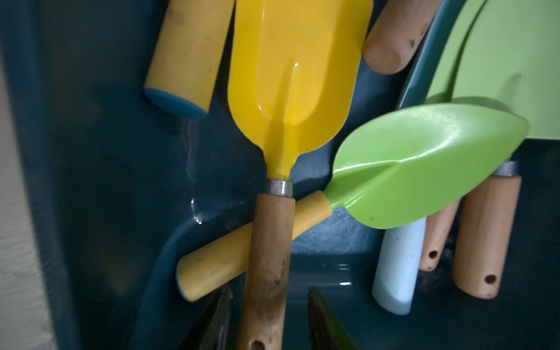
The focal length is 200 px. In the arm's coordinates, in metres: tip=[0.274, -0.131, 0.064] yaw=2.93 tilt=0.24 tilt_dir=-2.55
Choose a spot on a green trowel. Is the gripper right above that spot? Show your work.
Green trowel: pixel (417, 157)
Going straight down, the gripper lands at: (271, 280)
Gap right in the picture ≈ 0.098 m
Gap up in the picture ≈ 0.048 m
Picture right, in the arm's axes = (cos(yaw), sin(yaw)) = (cos(2.93), sin(2.93)) = (-0.978, 0.210)
Picture up, in the arm's axes = (-sin(yaw), cos(yaw)) = (-0.210, -0.978)
Move = gap right · picture right + gap up · picture up = 0.098 · (-0.978, 0.210) + 0.048 · (-0.210, -0.978) = (-0.106, -0.026) m
New position = tip + move = (0.274, -0.131) + (-0.106, -0.026) = (0.168, -0.157) m
Length of the move = √((-0.106)² + (-0.026)²) = 0.109 m
Lined up (within 0.02 m)? 0.109 ≥ 0.02, so no
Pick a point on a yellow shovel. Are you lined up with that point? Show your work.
Yellow shovel: pixel (298, 40)
Going straight down, the gripper lands at: (271, 280)
Gap right in the picture ≈ 0.021 m
Gap up in the picture ≈ 0.107 m
Picture right, in the arm's axes = (cos(yaw), sin(yaw)) = (cos(2.93), sin(2.93)) = (-0.978, 0.210)
Picture up, in the arm's axes = (-sin(yaw), cos(yaw)) = (-0.210, -0.978)
Move = gap right · picture right + gap up · picture up = 0.021 · (-0.978, 0.210) + 0.107 · (-0.210, -0.978) = (-0.043, -0.100) m
New position = tip + move = (0.274, -0.131) + (-0.043, -0.100) = (0.231, -0.231) m
Length of the move = √((-0.043)² + (-0.100)²) = 0.109 m
Lined up (within 0.02 m)? 0.109 ≥ 0.02, so no
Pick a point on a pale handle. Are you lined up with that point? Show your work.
Pale handle: pixel (491, 202)
Going straight down, the gripper lands at: (271, 280)
Gap right in the picture ≈ 0.143 m
Gap up in the picture ≈ 0.021 m
Picture right, in the arm's axes = (cos(yaw), sin(yaw)) = (cos(2.93), sin(2.93)) = (-0.978, 0.210)
Picture up, in the arm's axes = (-sin(yaw), cos(yaw)) = (-0.210, -0.978)
Move = gap right · picture right + gap up · picture up = 0.143 · (-0.978, 0.210) + 0.021 · (-0.210, -0.978) = (-0.144, 0.009) m
New position = tip + move = (0.274, -0.131) + (-0.144, 0.009) = (0.130, -0.122) m
Length of the move = √((-0.144)² + 0.009²) = 0.144 m
Lined up (within 0.02 m)? 0.144 ≥ 0.02, so no
